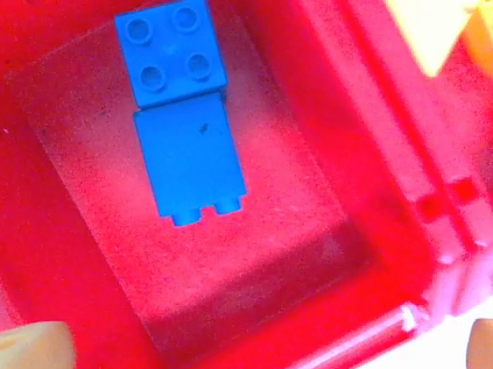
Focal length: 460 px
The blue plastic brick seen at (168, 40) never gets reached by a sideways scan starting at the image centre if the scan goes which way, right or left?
right
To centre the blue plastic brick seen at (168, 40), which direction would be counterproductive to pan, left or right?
right
